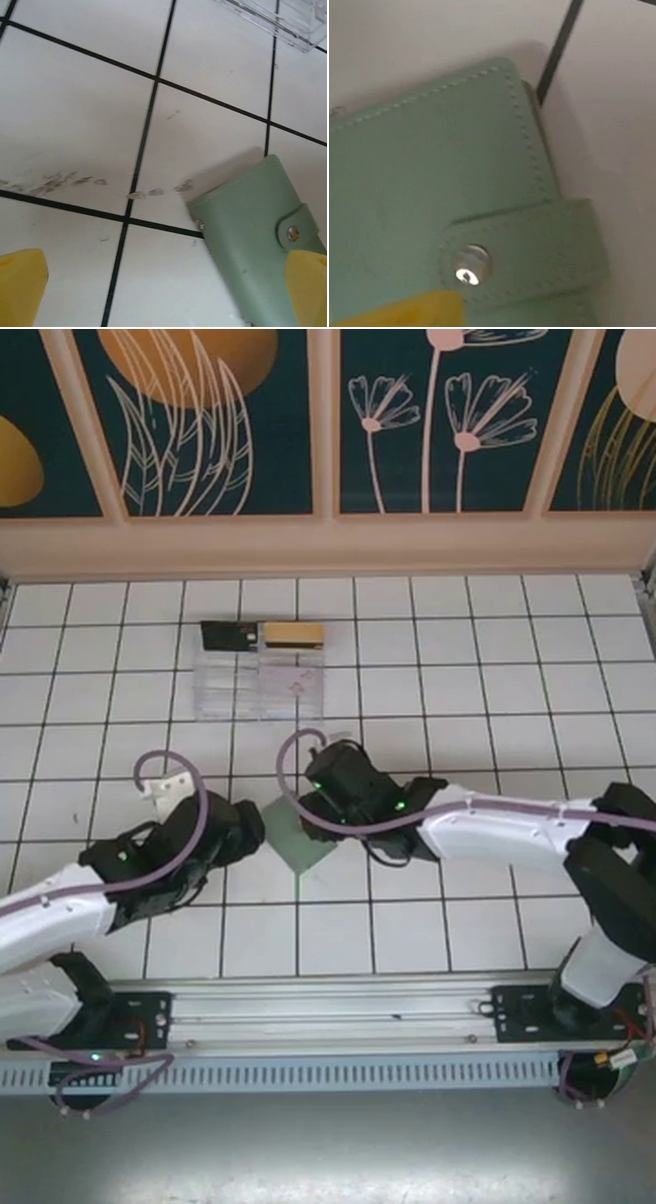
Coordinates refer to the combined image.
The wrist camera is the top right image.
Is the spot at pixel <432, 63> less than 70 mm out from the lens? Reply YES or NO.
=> NO
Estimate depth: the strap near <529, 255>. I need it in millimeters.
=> approximately 137 mm
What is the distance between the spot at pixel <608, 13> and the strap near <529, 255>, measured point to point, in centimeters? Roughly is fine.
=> approximately 8 cm
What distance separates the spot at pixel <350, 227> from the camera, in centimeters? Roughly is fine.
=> approximately 16 cm
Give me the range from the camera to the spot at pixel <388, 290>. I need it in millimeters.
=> approximately 151 mm
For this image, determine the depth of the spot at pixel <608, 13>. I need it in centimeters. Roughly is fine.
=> approximately 16 cm
